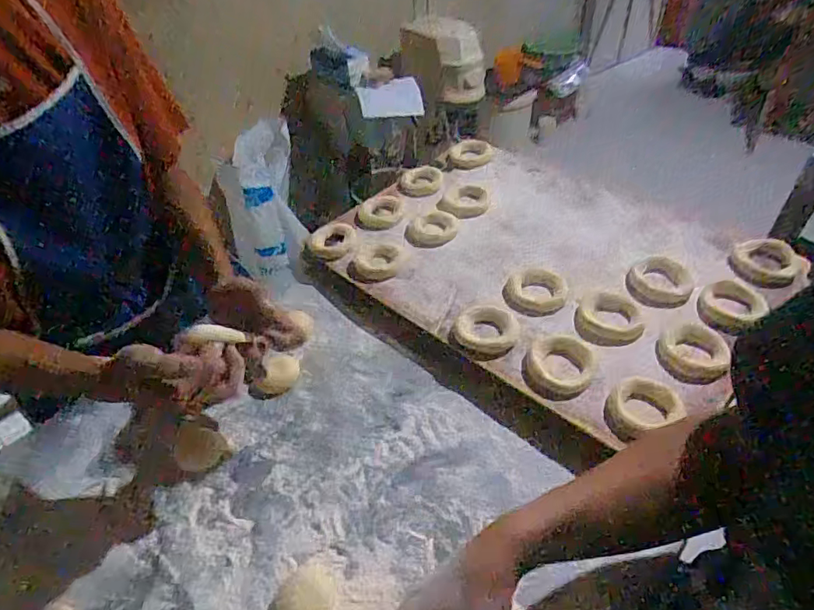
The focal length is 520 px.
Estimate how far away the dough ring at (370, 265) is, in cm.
75.0
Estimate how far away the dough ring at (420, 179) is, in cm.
88.4
